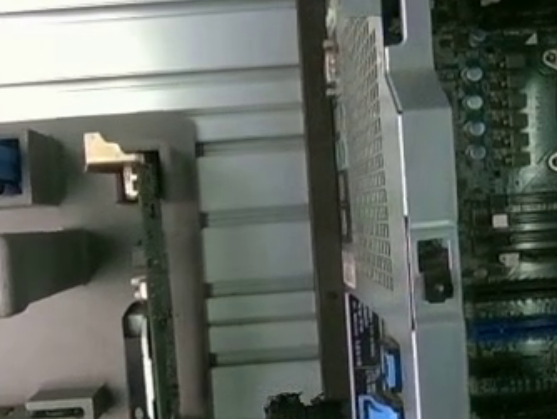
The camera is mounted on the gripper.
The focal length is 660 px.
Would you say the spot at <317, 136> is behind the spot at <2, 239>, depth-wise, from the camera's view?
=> yes
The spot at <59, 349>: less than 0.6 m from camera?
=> yes
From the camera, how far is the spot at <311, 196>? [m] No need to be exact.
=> 0.36 m
